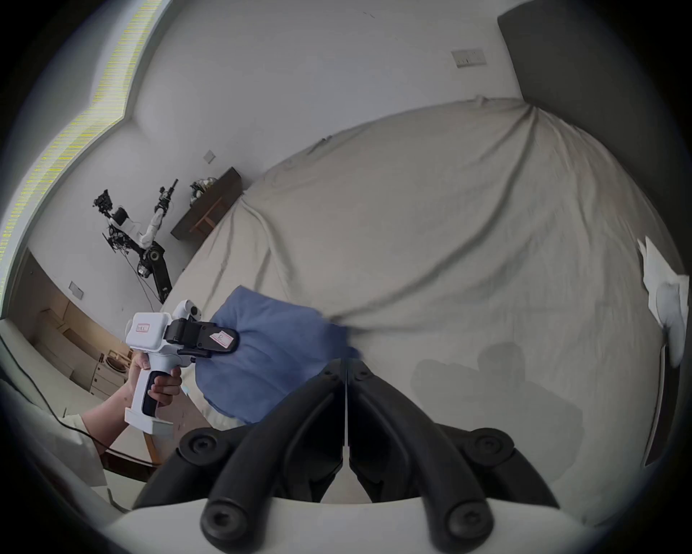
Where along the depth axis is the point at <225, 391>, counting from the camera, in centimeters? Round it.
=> About 21 cm.
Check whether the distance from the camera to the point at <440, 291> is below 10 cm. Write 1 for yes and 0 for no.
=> 0
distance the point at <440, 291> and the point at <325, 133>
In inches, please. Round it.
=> Roughly 55 in.
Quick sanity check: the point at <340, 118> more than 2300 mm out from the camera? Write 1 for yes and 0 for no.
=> 0
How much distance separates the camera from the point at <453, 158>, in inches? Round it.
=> The camera is 16 in from the point at <453, 158>.
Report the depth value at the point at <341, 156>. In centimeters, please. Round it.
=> The point at <341, 156> sits about 78 cm away.
